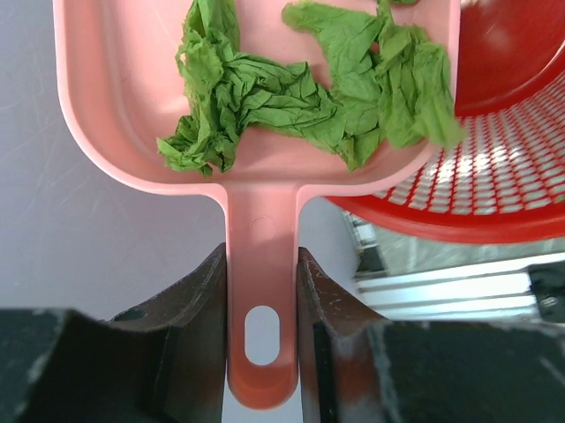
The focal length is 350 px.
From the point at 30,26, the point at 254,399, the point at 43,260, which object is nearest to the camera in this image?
the point at 254,399

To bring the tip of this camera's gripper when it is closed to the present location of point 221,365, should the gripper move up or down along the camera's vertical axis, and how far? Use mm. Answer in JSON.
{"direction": "down", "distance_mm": 30}

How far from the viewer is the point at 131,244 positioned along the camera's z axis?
217 millimetres

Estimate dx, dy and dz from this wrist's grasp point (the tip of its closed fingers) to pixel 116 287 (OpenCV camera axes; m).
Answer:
(-0.092, 0.026, 0.054)

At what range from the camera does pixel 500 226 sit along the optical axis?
0.559ft

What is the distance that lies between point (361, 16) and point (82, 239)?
182 millimetres

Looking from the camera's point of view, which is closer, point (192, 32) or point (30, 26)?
point (192, 32)

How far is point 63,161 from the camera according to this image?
194 mm

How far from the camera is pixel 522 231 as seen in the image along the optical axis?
0.17 meters

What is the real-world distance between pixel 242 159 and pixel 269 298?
0.06 m

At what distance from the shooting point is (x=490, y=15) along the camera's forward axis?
0.30 meters

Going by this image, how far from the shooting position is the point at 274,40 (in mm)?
143

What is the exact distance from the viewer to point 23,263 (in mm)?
169

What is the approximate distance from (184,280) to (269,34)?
0.346ft

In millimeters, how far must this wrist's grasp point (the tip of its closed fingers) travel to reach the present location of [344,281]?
331

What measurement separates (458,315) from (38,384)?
18.92 inches

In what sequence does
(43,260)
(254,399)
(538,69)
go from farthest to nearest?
(538,69) > (43,260) > (254,399)

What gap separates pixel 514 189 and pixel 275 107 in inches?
5.65

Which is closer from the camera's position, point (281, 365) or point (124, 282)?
point (281, 365)

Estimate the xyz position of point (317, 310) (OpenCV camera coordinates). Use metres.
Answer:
(0.008, 0.023, 0.080)

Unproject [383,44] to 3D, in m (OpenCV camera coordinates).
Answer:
(0.041, -0.068, 0.138)

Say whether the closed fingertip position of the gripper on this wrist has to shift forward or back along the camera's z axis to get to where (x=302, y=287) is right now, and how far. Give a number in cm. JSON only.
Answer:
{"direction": "back", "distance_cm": 5.1}

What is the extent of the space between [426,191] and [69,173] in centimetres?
21.2

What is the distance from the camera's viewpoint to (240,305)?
0.13m

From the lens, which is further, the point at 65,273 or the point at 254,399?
the point at 65,273

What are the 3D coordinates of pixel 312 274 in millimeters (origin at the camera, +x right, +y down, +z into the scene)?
(9, 19, 107)

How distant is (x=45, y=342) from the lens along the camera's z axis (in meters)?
0.03
